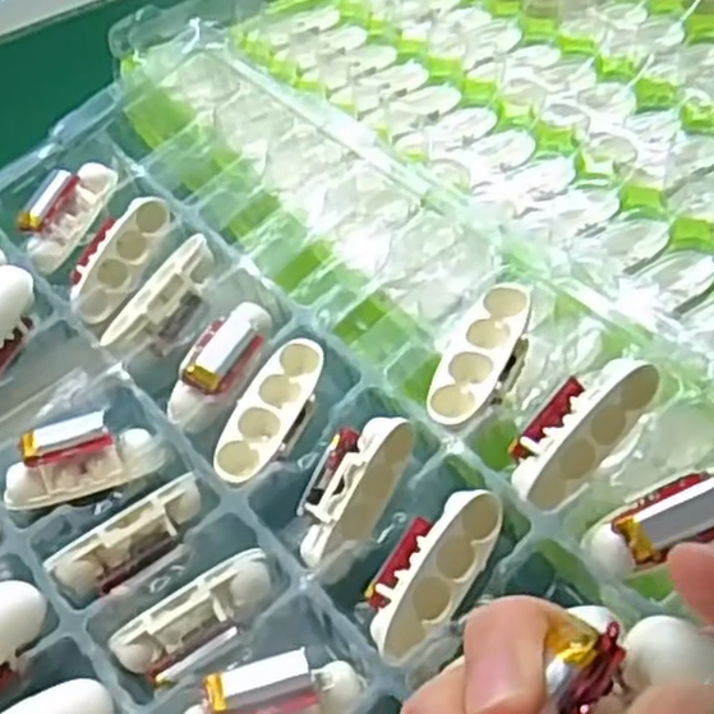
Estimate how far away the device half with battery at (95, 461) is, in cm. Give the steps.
Edge pixels: (3, 494), (164, 448)
Actual size ≈ 6.7 cm
Size in pixels = √((164 - 3)² + (494 - 448)²) = 167 px
Focal length ≈ 910 px
Distance = focal length · actual size / size in pixels = 910 · 6.7 / 167 = 36.5 cm
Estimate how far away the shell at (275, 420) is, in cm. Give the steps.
Edge pixels: (313, 340), (231, 484)
Actual size ≈ 6.5 cm
Size in pixels = √((313 - 231)² + (484 - 340)²) = 166 px
Distance = focal length · actual size / size in pixels = 910 · 6.5 / 166 = 35.6 cm
